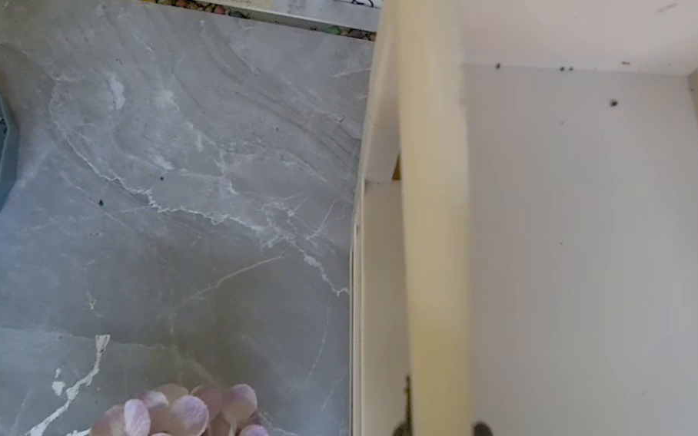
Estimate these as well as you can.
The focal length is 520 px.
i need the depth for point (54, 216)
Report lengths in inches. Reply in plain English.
Its depth is about 13.9 inches.
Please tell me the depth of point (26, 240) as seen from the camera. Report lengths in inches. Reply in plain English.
Estimated at 13.7 inches.
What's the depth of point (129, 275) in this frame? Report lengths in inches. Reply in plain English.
Around 13.6 inches.
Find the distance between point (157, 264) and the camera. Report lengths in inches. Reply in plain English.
Approximately 13.7 inches.
